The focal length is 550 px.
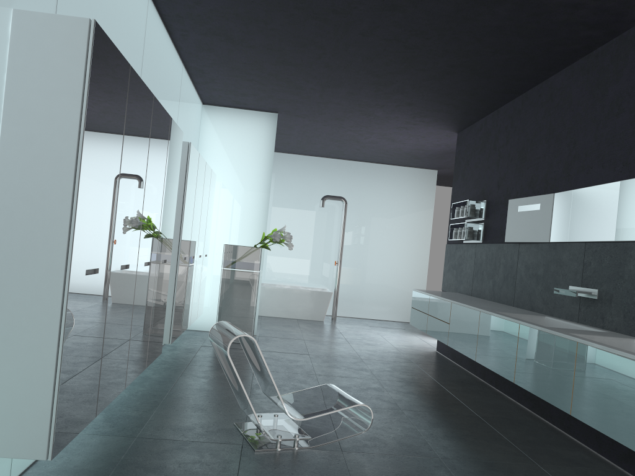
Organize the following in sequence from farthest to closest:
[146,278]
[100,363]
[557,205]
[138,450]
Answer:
[557,205]
[146,278]
[138,450]
[100,363]

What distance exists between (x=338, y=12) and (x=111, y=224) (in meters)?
3.12

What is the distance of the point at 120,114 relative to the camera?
3319 millimetres

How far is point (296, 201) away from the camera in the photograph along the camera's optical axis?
1314 cm

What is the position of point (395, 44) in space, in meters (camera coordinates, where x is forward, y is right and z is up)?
(5.82, 0.83, 2.18)

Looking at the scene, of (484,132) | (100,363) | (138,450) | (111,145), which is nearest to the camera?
(111,145)

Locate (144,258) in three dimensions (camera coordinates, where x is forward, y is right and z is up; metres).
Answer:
(4.33, -1.36, -0.07)

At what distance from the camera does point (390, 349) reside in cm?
925

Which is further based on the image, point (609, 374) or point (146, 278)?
point (146, 278)

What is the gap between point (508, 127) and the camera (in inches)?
291

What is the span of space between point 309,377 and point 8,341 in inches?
170

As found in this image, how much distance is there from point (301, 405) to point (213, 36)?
162 inches

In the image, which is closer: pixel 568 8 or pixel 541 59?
pixel 568 8

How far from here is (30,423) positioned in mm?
2728

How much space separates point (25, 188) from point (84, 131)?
0.40 metres

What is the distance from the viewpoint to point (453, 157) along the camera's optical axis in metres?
11.6

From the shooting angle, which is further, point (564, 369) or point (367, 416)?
point (367, 416)

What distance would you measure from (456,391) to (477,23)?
412 cm

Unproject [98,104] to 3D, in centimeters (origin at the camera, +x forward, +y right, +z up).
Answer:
(292, -116, 77)

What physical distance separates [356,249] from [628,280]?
29.0 ft

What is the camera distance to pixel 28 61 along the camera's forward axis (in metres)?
2.72

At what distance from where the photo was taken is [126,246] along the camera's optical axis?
3.76 meters

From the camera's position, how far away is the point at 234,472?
367cm
